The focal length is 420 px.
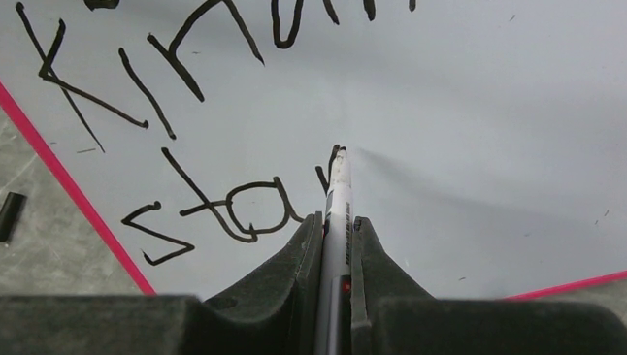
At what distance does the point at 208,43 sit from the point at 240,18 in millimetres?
17

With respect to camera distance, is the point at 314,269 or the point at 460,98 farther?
the point at 460,98

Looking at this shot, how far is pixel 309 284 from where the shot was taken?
93 mm

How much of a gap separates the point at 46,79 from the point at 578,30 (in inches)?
8.87

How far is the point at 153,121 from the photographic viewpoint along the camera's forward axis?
194 mm

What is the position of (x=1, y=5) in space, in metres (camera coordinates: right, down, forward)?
(-0.113, -0.063, 0.164)

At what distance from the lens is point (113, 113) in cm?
19.1

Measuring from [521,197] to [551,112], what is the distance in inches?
2.07

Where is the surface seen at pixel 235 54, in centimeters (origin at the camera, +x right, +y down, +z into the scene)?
(-3.2, -5.1, 17.7)

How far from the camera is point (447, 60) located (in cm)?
18.0

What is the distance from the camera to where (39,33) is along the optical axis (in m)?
0.170

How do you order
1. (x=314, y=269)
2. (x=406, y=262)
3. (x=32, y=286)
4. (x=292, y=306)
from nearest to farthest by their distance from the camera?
1. (x=292, y=306)
2. (x=314, y=269)
3. (x=406, y=262)
4. (x=32, y=286)

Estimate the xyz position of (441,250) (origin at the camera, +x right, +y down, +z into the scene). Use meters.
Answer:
(0.077, 0.044, 0.246)

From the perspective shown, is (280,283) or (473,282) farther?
(473,282)

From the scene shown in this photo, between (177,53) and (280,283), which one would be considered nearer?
(280,283)

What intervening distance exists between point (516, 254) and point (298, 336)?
0.704 feet

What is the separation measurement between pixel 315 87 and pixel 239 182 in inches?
2.52

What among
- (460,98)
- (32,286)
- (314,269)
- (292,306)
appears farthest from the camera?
(32,286)

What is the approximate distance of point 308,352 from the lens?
0.089 m

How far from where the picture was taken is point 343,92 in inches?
7.40

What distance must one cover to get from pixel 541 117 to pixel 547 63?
28mm

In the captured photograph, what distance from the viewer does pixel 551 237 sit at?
241mm

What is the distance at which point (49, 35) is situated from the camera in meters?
0.170
